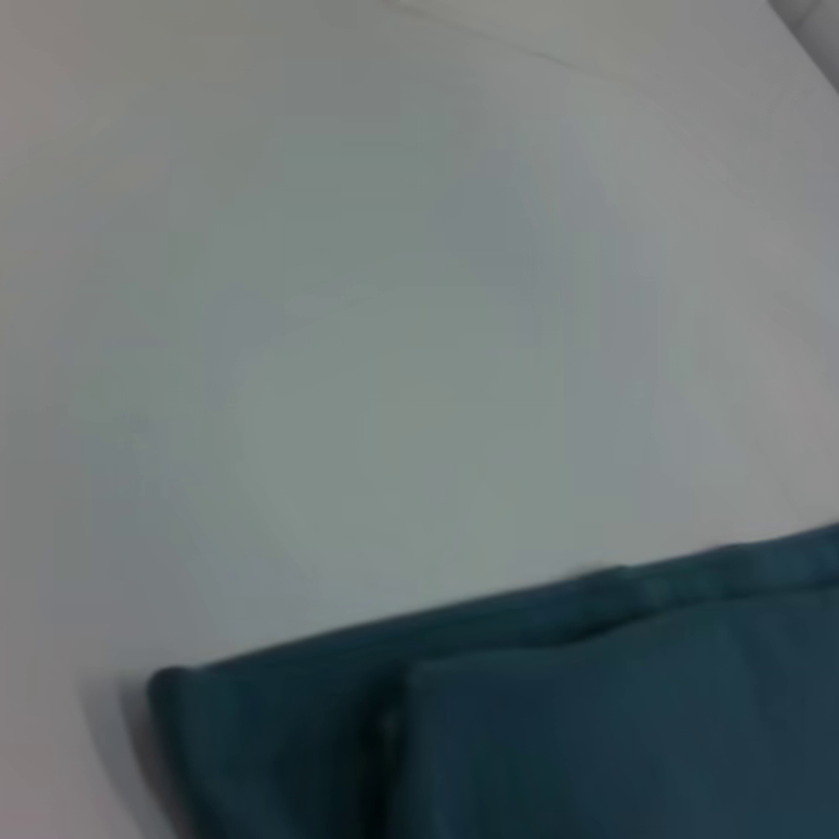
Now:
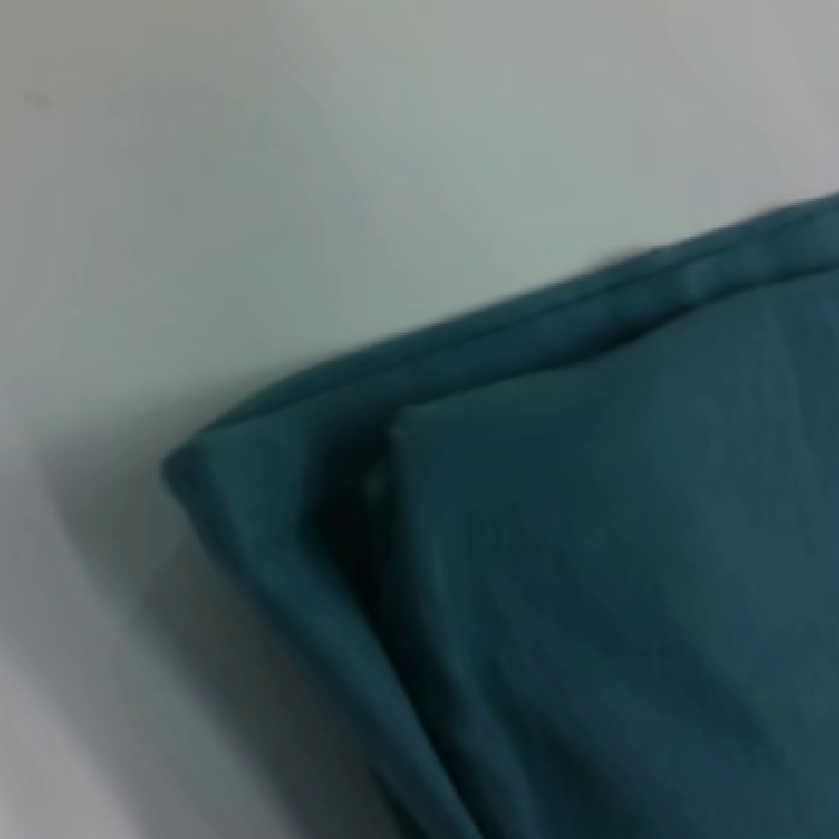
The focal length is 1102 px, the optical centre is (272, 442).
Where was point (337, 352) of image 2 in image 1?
[357, 618]
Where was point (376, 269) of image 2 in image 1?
[386, 556]
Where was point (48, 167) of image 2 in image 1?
[137, 459]
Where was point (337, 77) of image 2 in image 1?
[354, 412]
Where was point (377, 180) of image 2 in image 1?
[386, 489]
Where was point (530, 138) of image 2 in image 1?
[506, 469]
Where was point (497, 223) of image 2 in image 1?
[483, 531]
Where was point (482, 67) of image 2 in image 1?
[466, 415]
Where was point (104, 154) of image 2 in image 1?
[178, 453]
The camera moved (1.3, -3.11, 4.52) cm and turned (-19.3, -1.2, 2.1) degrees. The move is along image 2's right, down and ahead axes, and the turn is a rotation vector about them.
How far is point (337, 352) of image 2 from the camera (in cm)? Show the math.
Match in image 1: (357, 618)
Lens distortion: small
Corrected for the turn = (357, 618) rotated by (19.3, 1.2, -2.1) degrees = (380, 240)
Disparity in y = 240 - 352 = -112 px
Pixels from centre = 240 - 442 = -202 px
Depth = (focal length * move down - pixels from centre * move ahead) / disparity = (1102 * (-3.11) - (-202) * 4.52) / (-112) = (-3427.22 - (-913.04)) / (-112) = -2514.18 / (-112) = 22.4 cm
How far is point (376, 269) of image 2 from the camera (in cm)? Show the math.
Match in image 1: (386, 556)
Lens distortion: small
Corrected for the turn = (386, 556) rotated by (19.3, 1.2, -2.1) degrees = (410, 175)
Disparity in y = 175 - 269 = -94 px
Pixels from centre = 175 - 442 = -267 px
Depth = (focal length * move down - pixels from centre * move ahead) / disparity = (1102 * (-3.11) - (-267) * 4.52) / (-94) = (-3427.22 - (-1206.84)) / (-94) = -2220.38 / (-94) = 23.6 cm
